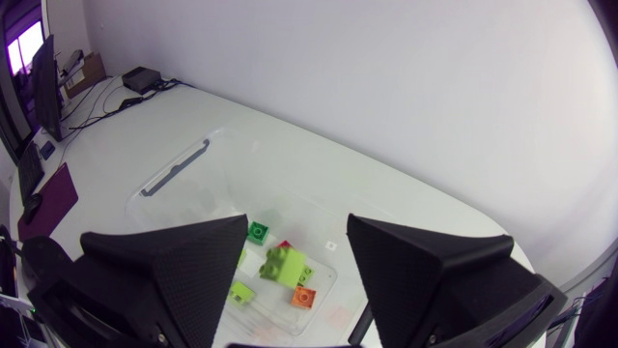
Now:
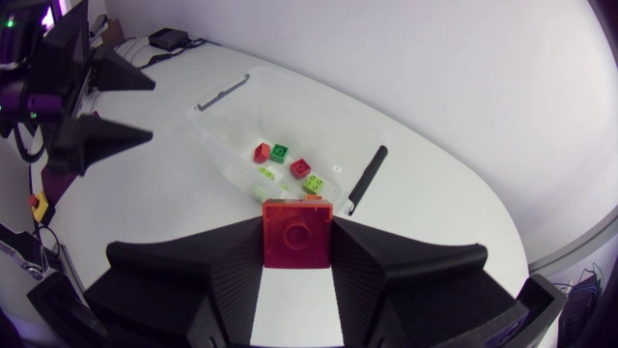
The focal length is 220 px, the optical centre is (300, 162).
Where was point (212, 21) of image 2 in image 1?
[184, 60]
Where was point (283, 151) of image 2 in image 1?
[262, 231]
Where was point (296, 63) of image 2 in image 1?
[276, 107]
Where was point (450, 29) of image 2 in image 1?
[459, 55]
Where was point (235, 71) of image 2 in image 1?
[207, 119]
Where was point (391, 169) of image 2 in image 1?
hidden
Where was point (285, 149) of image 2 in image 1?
[264, 228]
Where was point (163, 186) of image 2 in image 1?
hidden
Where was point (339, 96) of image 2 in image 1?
[328, 145]
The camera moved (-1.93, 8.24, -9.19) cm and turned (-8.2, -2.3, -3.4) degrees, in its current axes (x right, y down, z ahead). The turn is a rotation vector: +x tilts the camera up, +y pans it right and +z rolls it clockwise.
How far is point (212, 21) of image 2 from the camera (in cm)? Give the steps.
Match in image 1: (184, 60)
Lens distortion: too large to triangulate
Depth by eye: about 71.7 cm
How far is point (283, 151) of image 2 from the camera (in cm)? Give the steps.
Match in image 1: (262, 231)
Lens distortion: small
Without the rotation = (262, 231) rotated by (8.2, 2.3, 3.4) degrees = (269, 195)
Parallax in y = 195 - 151 = 44 px
Pixels from centre = 195 - 162 = 33 px
Depth = (focal length * move down - pixels from centre * move ahead) / parallax = (220 * 8.24 - 33 * (-9.19)) / 44 = (1812.8 - (-303.27)) / 44 = 2116.07 / 44 = 48.1 cm
